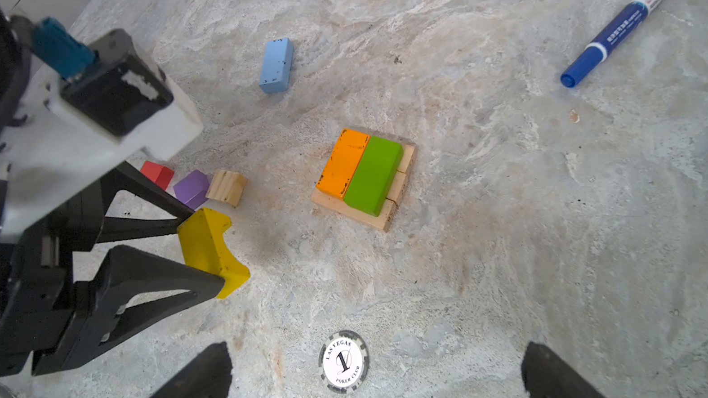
To keep the purple cube at (192,187) from colliding with the orange bar at (344,163), which sideways direction in the image should it not be moved, right or left?
Right.

From the camera's viewpoint, should the purple cube at (192,187) be moved right or left to close the sideways gap to the white poker chip at (344,360)?
Right.

Trimming the picture from its right side, which would disappear sooner: the ridged natural wood cube at (227,187) or the orange bar at (344,163)?
The orange bar.

Suppose the frame gets spun around a half turn. Would the ridged natural wood cube at (227,187) then be to the right or left of the green bar at (374,174)?
Right.

